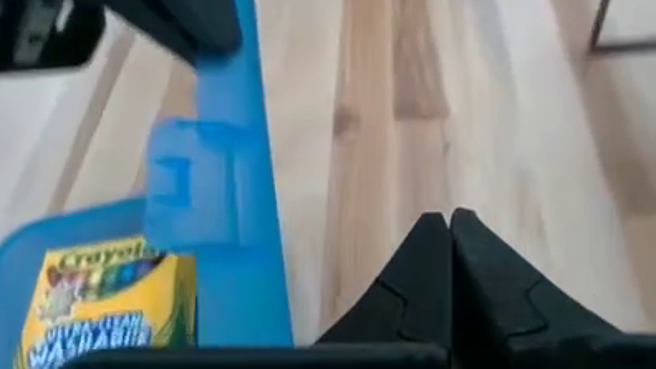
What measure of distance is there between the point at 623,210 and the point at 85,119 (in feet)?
1.241

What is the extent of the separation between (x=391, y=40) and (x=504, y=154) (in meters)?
0.139

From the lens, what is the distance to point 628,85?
1.175 feet

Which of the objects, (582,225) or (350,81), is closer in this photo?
(582,225)

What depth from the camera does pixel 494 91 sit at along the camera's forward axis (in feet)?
1.225

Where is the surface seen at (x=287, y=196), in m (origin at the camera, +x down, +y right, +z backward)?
(0.007, -0.025, -0.352)

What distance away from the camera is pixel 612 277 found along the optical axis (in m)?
0.285

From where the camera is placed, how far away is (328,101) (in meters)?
0.393

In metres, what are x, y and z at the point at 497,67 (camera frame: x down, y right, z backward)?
(-0.087, 0.126, -0.386)

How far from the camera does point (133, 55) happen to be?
454 millimetres

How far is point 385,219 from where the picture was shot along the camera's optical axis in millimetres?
330

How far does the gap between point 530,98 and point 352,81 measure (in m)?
0.130

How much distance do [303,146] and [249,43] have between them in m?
0.202

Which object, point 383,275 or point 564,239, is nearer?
point 383,275

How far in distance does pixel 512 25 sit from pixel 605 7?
7.0cm

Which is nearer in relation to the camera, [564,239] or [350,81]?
[564,239]

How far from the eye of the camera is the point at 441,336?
0.204 feet

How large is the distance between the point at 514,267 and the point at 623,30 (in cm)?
39.1

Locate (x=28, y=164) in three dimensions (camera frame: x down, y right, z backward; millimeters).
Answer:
(-15, -208, -402)

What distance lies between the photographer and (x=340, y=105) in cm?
38.9

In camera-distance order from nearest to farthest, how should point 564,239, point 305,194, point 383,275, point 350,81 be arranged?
point 383,275, point 564,239, point 305,194, point 350,81

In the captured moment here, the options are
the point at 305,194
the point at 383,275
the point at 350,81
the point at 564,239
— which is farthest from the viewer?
the point at 350,81

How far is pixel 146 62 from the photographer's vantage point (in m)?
0.448
